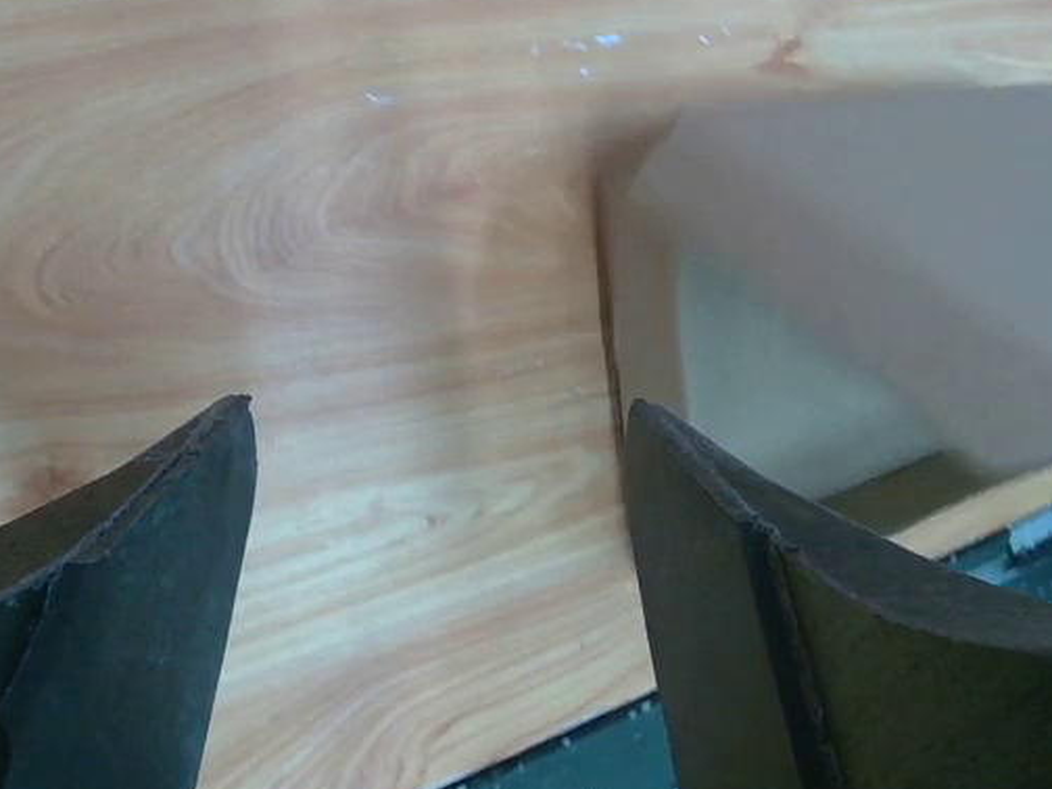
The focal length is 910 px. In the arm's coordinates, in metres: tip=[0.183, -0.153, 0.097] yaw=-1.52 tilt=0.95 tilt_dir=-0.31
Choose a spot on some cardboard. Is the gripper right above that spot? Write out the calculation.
Cardboard: pixel (936, 270)
Where the gripper would land: (278, 369)
Error right in the image ≈ 0.142 m
Error up in the image ≈ 0.028 m
Image right, in the arm's axes = (cos(yaw), sin(yaw)) = (cos(-1.52), sin(-1.52)) = (0.051, -0.999)
Image up, in the arm's axes = (-sin(yaw), cos(yaw)) = (0.999, 0.051)
Move = error right × image right + error up × image up = 0.142 × (0.051, -0.999) + 0.028 × (0.999, 0.051) = (0.035, -0.140) m
New position = tip + move = (0.183, -0.153) + (0.035, -0.140) = (0.218, -0.293) m
Distance to move = √(0.035² + (-0.140)²) = 0.144 m
Lined up (within 0.02 m)? 0.144 ≥ 0.02, so no
